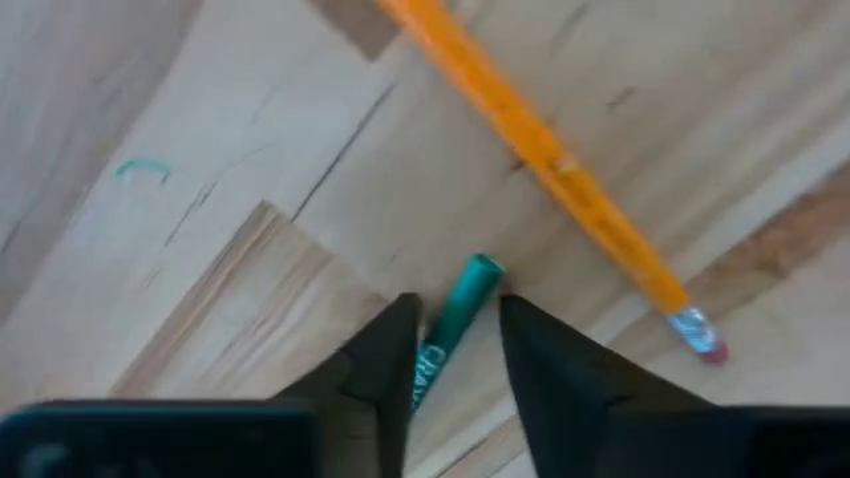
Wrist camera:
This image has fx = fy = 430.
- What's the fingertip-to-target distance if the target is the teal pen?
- Roughly 2.7 centimeters.
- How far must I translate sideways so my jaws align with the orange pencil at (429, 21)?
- Close to 1.0 centimeters left.
